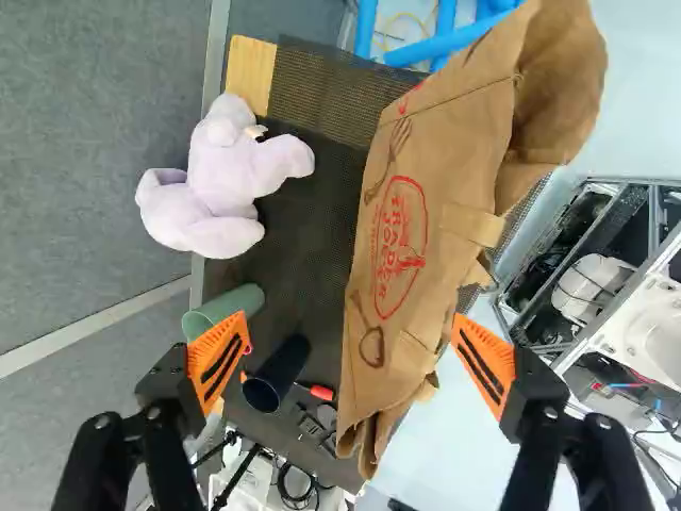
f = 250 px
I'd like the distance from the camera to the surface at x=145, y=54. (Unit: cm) 36.7 centimeters.
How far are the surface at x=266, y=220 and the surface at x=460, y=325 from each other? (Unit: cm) 48.9 centimeters.
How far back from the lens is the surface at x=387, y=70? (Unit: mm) 405 millimeters.
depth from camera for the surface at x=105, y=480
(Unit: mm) 85 millimeters.
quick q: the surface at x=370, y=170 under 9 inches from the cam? Nope.
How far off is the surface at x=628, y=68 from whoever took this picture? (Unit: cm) 72.5 centimeters.
